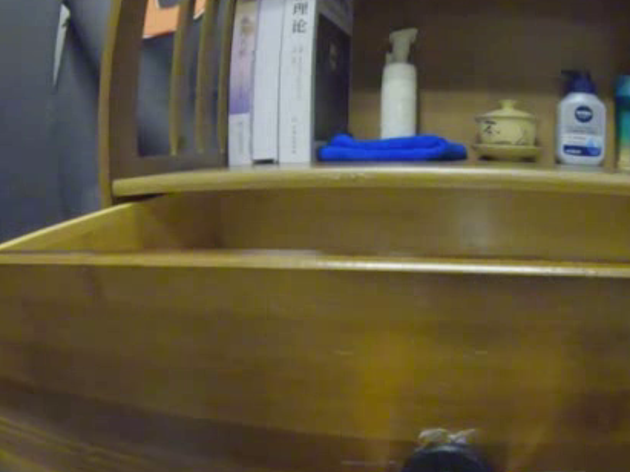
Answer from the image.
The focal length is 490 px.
[request] So how far away from us is point x=460, y=152 in this picture?
[reply] 56.2 centimetres.
[request] Of the white spray bottle seen at x=397, y=85 and point x=492, y=293, which one is farther from the camera?
[reply] The white spray bottle seen at x=397, y=85.
[request] If I'm looking through this camera, how far away is the open drawer seen at x=462, y=383?
[reply] 12.7 centimetres.
[request] Work out how far the lid seen at x=509, y=111 is from the camera's viewpoint.
[reply] 54.2 centimetres.
[request] How far is it from the open drawer seen at x=462, y=383 over to the lotion bottle seen at x=581, y=120?
[reply] 53.9 centimetres.
[request] The folded blue cloth seen at x=390, y=147 is how far from the white spray bottle seen at x=397, y=85?
[reply] 13.7 centimetres.
[request] Tell me whether the lotion bottle seen at x=581, y=120 is closer to the camera than point x=603, y=305. Reply YES or NO.
[reply] NO.
[request] The folded blue cloth seen at x=390, y=147 or point x=132, y=337, which one's closer?
[reply] Point x=132, y=337.
